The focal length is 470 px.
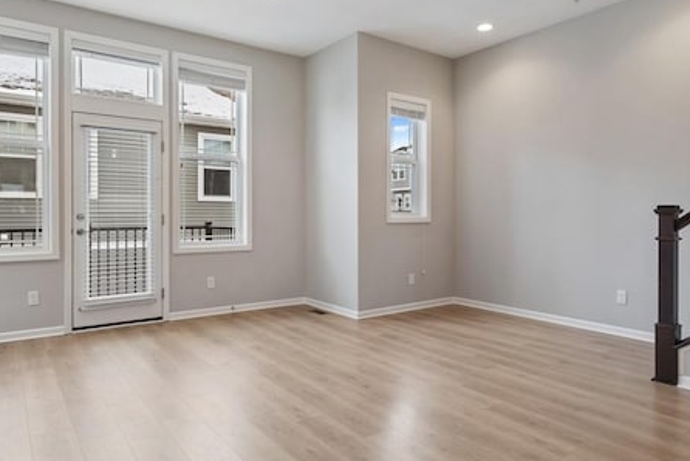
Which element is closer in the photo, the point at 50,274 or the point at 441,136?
the point at 50,274

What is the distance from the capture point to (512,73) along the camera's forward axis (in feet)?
17.4

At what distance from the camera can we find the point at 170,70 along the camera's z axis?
4.97 m

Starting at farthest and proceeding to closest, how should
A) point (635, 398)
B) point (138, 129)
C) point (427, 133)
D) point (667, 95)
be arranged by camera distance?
point (427, 133) > point (138, 129) > point (667, 95) > point (635, 398)

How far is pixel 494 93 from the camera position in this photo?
551 cm

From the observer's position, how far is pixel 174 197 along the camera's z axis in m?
5.02

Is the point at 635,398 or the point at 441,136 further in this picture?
the point at 441,136

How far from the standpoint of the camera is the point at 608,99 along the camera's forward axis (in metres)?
4.47

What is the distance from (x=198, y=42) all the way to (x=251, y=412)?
413cm

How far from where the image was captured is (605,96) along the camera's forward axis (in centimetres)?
449

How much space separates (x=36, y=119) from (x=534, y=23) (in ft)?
16.6

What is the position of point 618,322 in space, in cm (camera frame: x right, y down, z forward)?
(257, 86, 446)

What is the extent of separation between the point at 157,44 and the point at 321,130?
2035 millimetres

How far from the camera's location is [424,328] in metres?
4.74

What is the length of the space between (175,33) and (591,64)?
434cm

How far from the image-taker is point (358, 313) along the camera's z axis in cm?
515

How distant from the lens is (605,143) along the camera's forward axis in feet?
14.8

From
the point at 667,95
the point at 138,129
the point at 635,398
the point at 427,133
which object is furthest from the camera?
the point at 427,133

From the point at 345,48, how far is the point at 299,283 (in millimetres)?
2914

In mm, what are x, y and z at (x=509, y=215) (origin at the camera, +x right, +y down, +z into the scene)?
(1899, -178, 5400)

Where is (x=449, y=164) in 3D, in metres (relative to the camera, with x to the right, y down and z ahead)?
(1.33, -0.85, 5.95)

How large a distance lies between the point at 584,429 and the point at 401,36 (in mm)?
4283

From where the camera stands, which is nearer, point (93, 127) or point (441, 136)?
point (93, 127)
